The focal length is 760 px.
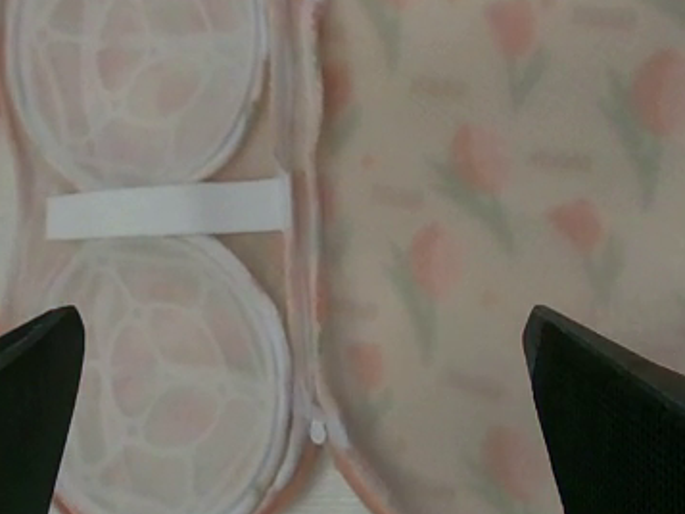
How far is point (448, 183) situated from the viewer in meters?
0.300

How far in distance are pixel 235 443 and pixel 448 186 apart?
0.492ft

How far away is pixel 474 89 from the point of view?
0.293 metres

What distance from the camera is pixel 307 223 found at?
32.2cm

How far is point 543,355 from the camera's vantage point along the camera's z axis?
0.140 metres

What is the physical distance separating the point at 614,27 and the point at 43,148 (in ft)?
0.911

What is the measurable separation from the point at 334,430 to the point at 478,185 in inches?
4.69

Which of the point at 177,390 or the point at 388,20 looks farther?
the point at 177,390

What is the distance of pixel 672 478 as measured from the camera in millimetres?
93

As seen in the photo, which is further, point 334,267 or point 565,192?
point 334,267

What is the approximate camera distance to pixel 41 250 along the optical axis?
0.392 metres

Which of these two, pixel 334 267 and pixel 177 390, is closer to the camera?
pixel 334 267

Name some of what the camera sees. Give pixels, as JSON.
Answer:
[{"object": "white band", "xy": [164, 210]}]

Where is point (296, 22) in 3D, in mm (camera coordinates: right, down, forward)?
(-20, -100, 316)

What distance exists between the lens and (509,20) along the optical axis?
0.285 metres

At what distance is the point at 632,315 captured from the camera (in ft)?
0.902

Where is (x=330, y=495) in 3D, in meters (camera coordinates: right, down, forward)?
(-0.005, 0.103, 0.331)

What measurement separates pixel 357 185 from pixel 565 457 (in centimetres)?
19.8
